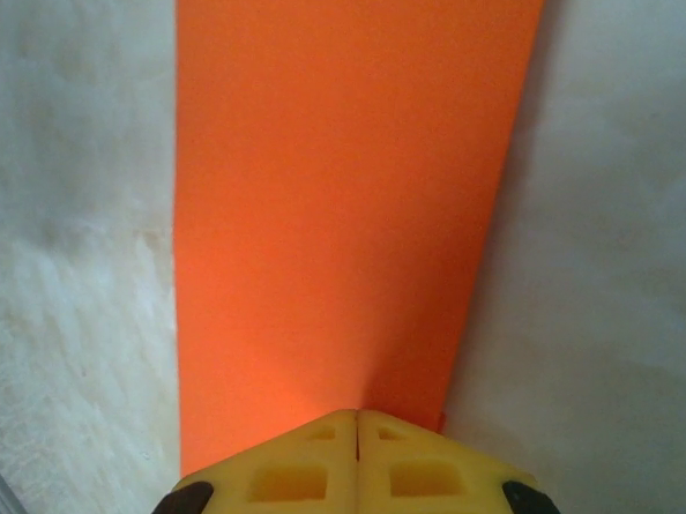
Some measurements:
Given the surface at x=102, y=379 and the surface at x=267, y=98, return the one farther from the camera. Format: JSON
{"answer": "surface at x=102, y=379"}
Looking at this photo, would you say the surface at x=111, y=314 is nearer to the camera than the surface at x=425, y=208? Format: JSON
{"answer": false}
Need to know the nearer one: the surface at x=335, y=444 or the surface at x=233, y=141. Format: JSON
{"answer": "surface at x=335, y=444"}
Find the distance between the surface at x=397, y=135 and the camera. (in inches) Roughly is fine. Format: JSON
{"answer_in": 3}
Find the real distance, not the image one, between the surface at x=335, y=444 and the surface at x=397, y=135. (in inches) Roughly is fine. Format: JSON
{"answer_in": 2}
